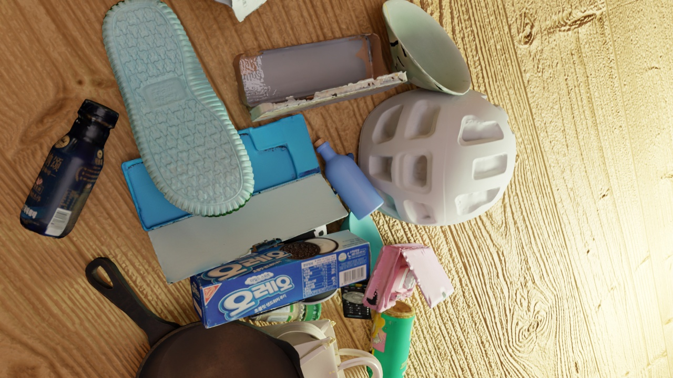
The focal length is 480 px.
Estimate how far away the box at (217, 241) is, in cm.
62.6
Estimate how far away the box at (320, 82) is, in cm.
65.4
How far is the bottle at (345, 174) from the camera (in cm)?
70.4
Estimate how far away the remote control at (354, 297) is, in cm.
74.4
